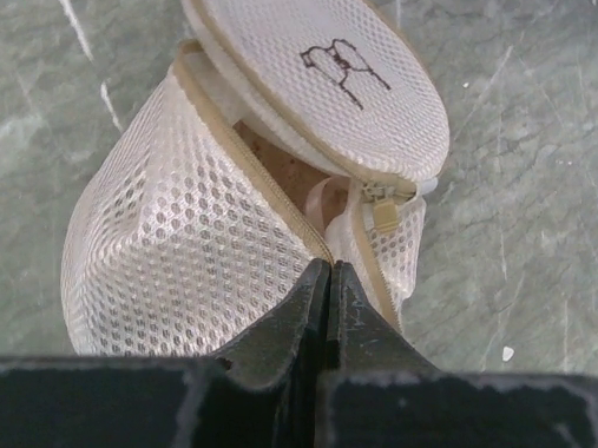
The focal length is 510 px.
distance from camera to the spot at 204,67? 201 millimetres
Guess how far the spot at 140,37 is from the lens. 287 millimetres
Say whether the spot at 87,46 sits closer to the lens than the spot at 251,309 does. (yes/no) no
